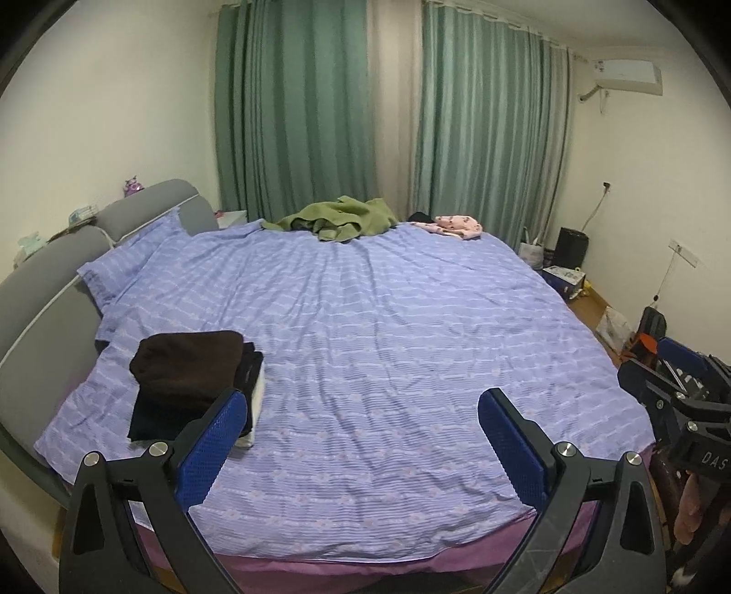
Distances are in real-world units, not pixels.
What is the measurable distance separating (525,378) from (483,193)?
218.1 cm

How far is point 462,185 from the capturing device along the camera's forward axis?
2199 mm

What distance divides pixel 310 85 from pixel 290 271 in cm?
180.1

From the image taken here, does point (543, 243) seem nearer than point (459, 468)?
No

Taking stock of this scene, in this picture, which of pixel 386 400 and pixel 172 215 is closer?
pixel 386 400

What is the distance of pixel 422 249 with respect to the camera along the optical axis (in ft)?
4.416

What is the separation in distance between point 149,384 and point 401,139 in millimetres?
2372

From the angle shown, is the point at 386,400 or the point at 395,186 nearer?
the point at 386,400

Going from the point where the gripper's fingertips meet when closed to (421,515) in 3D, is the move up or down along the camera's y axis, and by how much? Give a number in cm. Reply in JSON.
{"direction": "down", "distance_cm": 33.6}

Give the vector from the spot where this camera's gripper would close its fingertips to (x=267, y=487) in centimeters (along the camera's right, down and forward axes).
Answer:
(-18.1, 30.2, 30.4)

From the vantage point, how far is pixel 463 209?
7.655ft

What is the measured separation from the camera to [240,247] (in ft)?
4.075

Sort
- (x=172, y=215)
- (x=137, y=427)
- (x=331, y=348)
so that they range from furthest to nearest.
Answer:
(x=172, y=215) > (x=331, y=348) > (x=137, y=427)

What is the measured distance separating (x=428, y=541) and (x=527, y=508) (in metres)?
0.219

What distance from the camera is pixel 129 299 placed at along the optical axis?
71.7cm

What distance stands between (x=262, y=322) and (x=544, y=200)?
2.885 meters

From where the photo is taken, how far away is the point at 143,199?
1.038m

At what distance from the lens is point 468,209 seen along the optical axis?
2.353 m

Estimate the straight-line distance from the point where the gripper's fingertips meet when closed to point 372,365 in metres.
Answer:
0.587

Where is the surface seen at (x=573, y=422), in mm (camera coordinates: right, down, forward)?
(541, 290, 529)

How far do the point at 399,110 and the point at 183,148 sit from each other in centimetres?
175.0

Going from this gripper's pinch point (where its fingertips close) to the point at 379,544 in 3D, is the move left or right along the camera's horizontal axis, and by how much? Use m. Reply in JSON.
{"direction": "right", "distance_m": 0.030}

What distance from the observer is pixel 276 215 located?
2.336 metres

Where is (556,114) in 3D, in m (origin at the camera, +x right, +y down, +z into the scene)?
(1.915, -1.935, 1.763)

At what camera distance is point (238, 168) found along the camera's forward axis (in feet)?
6.751

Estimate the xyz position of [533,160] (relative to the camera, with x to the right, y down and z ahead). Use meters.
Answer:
(1.624, -1.425, 2.032)

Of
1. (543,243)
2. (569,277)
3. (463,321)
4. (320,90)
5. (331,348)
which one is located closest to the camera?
(331,348)
